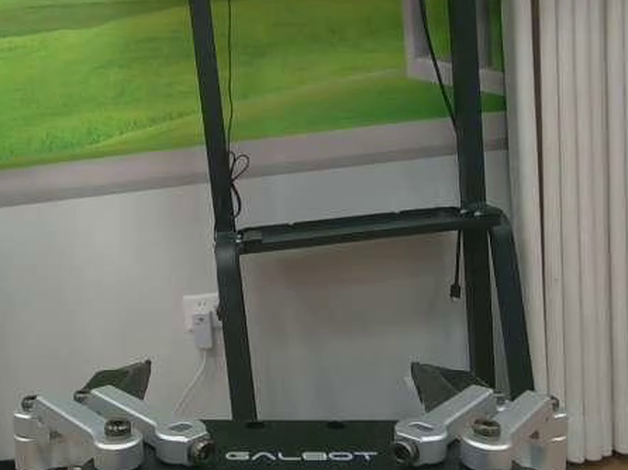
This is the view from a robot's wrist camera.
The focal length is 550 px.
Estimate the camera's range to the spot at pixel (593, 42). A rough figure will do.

I'd estimate 4 feet.

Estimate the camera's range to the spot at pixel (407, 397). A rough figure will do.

I'd estimate 4 feet.

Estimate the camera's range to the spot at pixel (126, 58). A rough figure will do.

I'd estimate 4 feet.

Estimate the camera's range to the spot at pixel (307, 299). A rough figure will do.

I'd estimate 4 feet.

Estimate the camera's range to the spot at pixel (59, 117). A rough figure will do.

I'd estimate 4 feet.

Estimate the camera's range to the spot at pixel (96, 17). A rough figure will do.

I'd estimate 4 feet.

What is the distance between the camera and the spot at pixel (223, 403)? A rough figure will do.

Roughly 4 feet.

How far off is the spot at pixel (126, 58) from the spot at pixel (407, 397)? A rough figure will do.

3 feet

